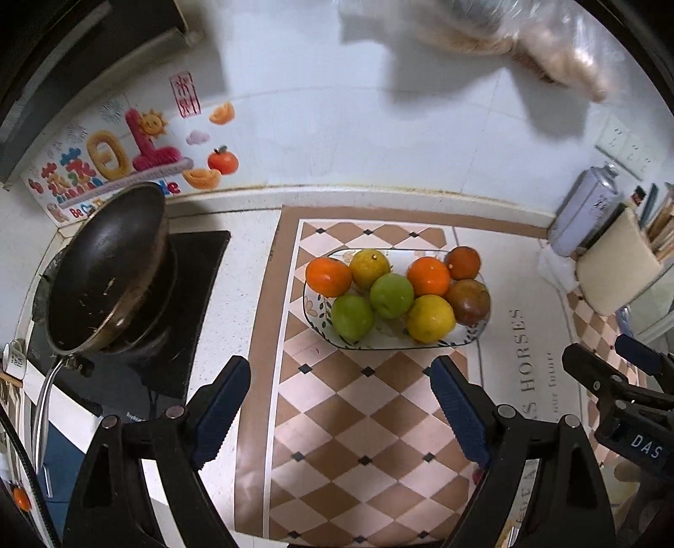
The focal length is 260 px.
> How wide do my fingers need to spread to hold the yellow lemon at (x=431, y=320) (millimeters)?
61 millimetres
